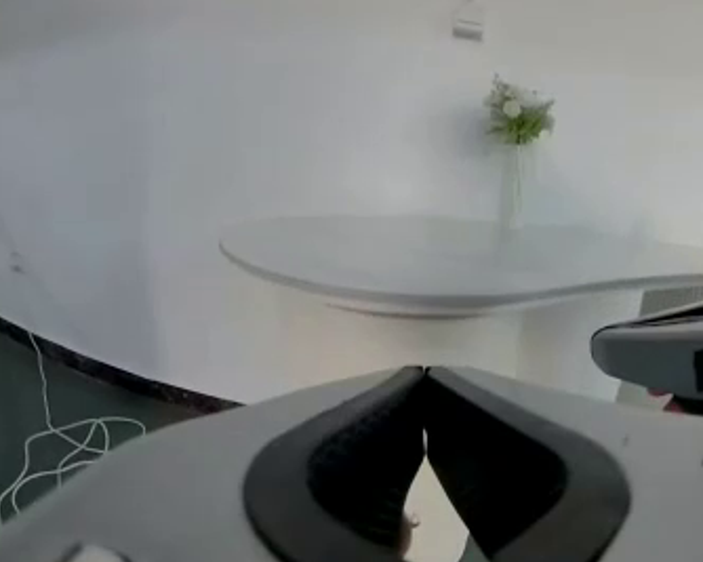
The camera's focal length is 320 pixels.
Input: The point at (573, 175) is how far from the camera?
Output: 28.5in
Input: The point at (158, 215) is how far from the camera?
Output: 36.6in
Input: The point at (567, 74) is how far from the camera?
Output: 25.2in
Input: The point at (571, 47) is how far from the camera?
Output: 24.1in
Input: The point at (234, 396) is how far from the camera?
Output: 42.7in
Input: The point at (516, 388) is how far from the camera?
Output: 3.6in
